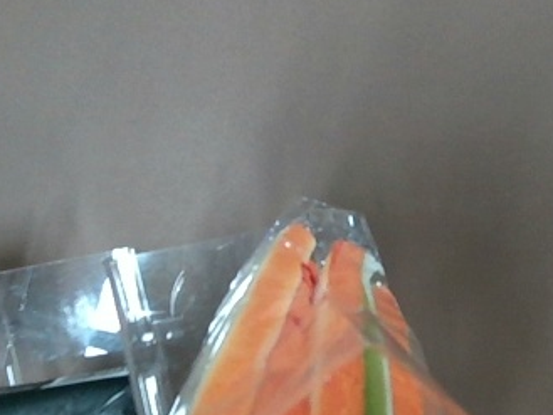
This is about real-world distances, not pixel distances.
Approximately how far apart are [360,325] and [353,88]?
0.224 metres

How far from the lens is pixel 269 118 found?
0.353 m

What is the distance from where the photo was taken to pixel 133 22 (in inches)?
13.88

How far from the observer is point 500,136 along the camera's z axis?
0.354 metres

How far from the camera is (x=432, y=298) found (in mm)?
355

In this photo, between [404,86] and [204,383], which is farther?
[404,86]

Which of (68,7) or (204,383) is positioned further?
(68,7)

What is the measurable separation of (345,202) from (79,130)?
144mm

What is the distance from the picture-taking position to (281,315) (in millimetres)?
158

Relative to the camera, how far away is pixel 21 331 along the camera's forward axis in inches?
12.76

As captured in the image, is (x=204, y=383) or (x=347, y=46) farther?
(x=347, y=46)

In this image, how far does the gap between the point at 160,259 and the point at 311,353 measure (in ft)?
0.720

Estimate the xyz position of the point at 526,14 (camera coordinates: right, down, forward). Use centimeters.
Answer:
(14.1, -10.9, 35.3)

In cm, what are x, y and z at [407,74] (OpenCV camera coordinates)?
(7.2, -7.3, 35.3)

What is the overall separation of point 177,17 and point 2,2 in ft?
0.285

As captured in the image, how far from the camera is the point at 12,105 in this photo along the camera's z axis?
35.3cm

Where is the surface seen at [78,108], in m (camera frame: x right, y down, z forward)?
(-0.101, -0.051, 0.353)

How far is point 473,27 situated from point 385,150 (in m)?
0.085

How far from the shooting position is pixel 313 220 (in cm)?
20.8

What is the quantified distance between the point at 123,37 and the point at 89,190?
0.082 meters

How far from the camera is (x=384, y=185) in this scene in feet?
1.161
